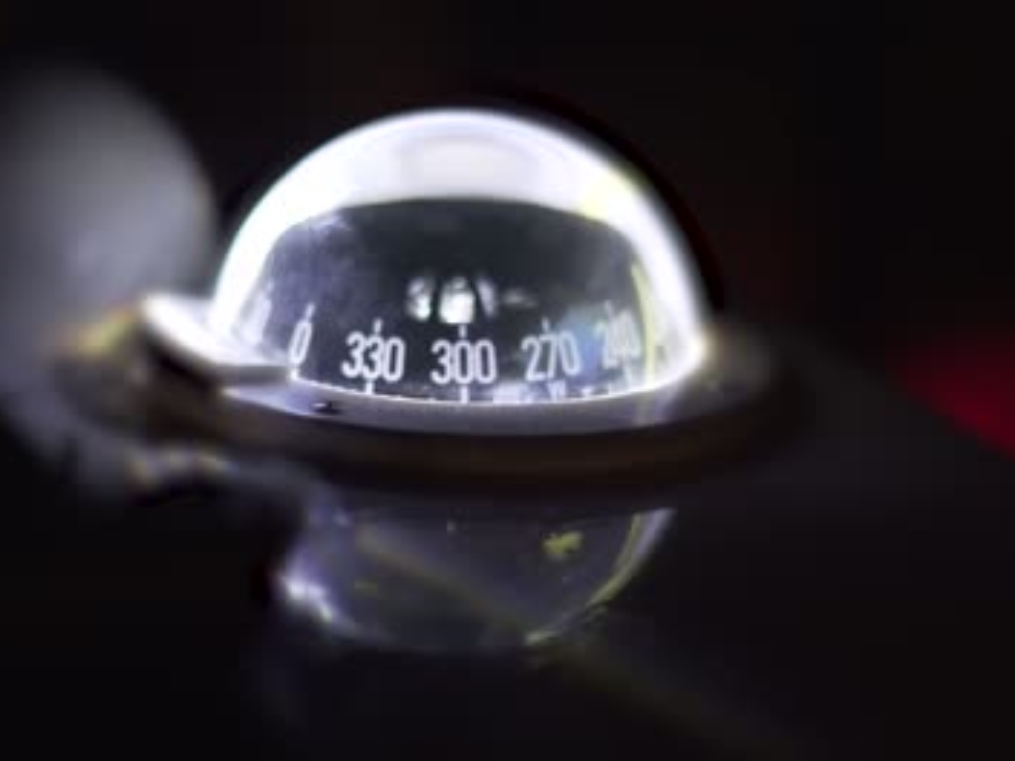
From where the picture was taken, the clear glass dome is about forty-three centimetres away.
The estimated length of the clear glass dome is ten centimetres.
